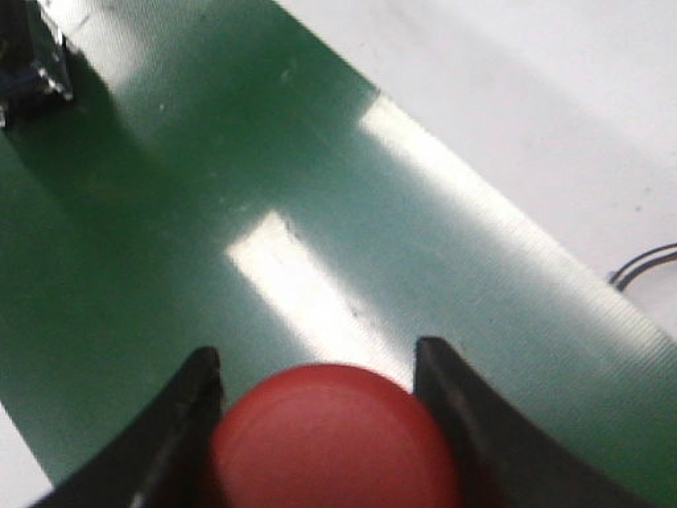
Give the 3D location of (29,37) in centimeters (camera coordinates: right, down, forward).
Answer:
(-9.5, -6.7, 19.5)

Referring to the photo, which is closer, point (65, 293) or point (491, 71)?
point (65, 293)

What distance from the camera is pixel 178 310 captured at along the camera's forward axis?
190 millimetres

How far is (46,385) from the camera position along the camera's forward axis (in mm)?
190

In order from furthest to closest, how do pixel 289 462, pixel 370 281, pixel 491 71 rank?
pixel 491 71
pixel 370 281
pixel 289 462

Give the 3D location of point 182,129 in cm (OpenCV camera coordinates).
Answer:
(-5.1, -4.0, 20.9)

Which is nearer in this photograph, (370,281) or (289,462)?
(289,462)

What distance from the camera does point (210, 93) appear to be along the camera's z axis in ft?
0.693

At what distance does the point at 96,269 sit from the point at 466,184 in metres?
0.114

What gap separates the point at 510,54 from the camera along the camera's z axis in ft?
0.912

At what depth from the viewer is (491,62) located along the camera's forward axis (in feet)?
0.912

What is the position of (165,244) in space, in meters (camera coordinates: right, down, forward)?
(-0.053, -0.003, 0.197)

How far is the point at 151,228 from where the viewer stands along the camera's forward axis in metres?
0.200

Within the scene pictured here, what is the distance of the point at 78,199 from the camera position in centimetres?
20.7

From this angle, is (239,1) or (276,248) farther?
(239,1)

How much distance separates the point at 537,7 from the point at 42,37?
0.662 feet

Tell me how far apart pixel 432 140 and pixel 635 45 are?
0.133 metres

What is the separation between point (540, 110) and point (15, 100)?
0.650 ft

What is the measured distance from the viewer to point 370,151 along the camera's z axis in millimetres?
195

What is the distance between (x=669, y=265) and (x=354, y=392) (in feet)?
0.628

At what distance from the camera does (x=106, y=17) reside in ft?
0.748

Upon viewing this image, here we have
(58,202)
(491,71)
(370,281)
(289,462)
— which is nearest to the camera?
(289,462)

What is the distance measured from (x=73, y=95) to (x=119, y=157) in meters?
0.032
